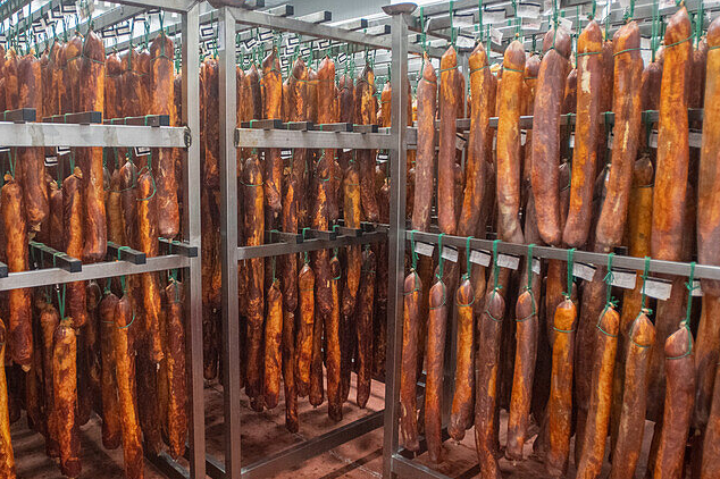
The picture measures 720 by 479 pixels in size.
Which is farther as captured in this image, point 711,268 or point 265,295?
point 265,295

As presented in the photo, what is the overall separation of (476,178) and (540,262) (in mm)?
508

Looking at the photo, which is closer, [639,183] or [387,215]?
[639,183]

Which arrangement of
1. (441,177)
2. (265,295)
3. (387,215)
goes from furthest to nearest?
(387,215) → (265,295) → (441,177)

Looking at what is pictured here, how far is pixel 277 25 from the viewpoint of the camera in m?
3.15

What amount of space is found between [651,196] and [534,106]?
59 cm

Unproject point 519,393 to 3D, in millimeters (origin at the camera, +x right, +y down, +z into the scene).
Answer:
(679, 669, 2859)

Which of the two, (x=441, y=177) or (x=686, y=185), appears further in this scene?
(x=441, y=177)

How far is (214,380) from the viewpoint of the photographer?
507 cm

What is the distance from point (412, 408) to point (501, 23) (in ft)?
6.71

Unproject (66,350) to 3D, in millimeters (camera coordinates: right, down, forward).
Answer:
(-1279, 483, 2614)

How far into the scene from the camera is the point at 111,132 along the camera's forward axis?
2.55m

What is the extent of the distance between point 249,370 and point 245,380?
4.6 inches

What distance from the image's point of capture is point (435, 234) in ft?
10.4

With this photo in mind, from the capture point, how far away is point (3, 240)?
2500 mm

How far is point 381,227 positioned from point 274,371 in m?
1.12

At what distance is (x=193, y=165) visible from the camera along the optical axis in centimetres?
291

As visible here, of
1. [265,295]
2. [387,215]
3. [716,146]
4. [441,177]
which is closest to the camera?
[716,146]

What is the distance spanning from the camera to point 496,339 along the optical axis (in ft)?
9.50

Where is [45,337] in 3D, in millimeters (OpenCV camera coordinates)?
(-1428, 448, 2717)

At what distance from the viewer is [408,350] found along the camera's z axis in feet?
10.7

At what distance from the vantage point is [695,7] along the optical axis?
335 centimetres

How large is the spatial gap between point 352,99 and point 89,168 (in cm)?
209
